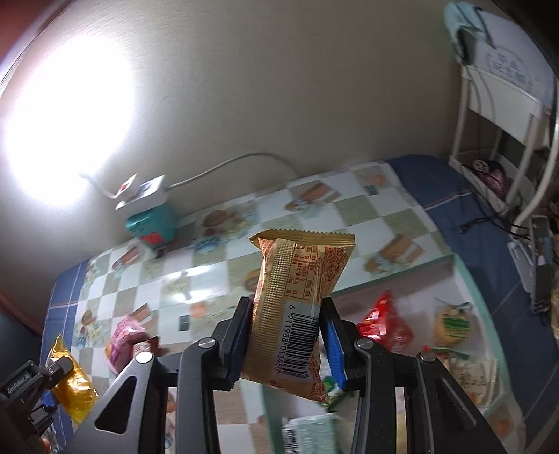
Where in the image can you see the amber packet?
(71, 380)

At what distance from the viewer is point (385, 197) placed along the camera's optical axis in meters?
0.36

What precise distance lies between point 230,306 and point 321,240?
214 mm

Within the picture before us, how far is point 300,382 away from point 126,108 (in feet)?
1.43

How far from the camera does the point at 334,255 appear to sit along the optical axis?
0.12m

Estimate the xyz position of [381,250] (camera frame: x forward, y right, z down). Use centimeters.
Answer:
(29.8, 14.7, 0.7)

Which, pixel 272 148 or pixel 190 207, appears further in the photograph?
pixel 190 207

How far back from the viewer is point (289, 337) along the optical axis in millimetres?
95

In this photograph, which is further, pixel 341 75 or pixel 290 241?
pixel 341 75

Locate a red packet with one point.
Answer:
(382,322)

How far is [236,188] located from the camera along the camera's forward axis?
42.2 cm

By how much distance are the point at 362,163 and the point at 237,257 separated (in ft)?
1.05

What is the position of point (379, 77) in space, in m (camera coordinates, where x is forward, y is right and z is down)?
(0.292, 0.190, -0.330)

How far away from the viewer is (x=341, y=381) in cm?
6.4

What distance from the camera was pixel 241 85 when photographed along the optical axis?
0.904 ft

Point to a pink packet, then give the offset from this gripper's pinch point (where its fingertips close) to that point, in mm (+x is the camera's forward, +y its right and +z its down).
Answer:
(124, 337), offset (116, -248, 106)

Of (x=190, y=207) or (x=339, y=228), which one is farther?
(x=190, y=207)

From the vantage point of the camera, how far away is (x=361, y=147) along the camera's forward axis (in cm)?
40.7

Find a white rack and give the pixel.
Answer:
(503,115)

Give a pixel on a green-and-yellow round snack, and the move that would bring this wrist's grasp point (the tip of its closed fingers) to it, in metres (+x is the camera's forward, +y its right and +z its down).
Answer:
[452, 322], offset (0.060, 0.206, 0.058)

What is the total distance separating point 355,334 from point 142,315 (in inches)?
14.40

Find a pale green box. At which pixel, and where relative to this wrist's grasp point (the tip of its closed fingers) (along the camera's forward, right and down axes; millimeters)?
[464, 275], offset (90, 254, 5)

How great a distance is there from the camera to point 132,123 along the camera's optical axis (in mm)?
262
